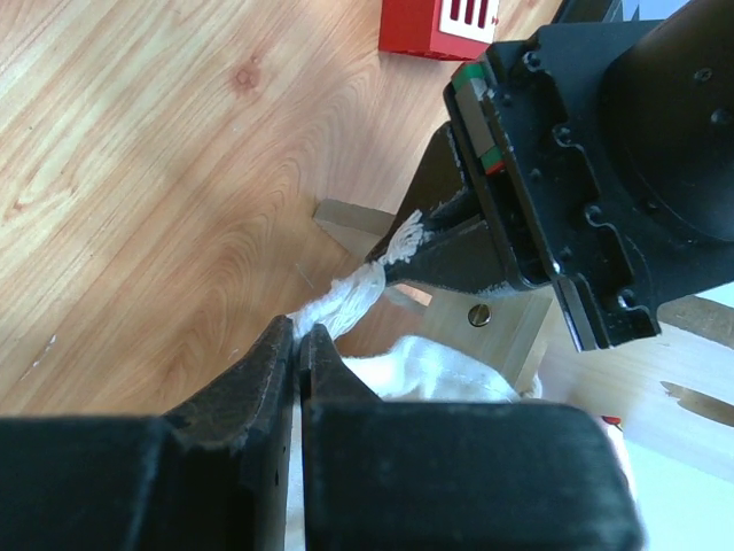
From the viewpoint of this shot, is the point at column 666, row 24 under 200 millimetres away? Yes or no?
yes
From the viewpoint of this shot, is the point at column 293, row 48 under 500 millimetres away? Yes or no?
yes
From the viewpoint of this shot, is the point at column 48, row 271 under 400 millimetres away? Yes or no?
yes
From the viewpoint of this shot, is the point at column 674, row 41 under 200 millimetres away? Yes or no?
yes
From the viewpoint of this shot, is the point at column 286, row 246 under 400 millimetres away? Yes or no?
yes
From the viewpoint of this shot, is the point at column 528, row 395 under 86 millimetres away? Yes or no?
no
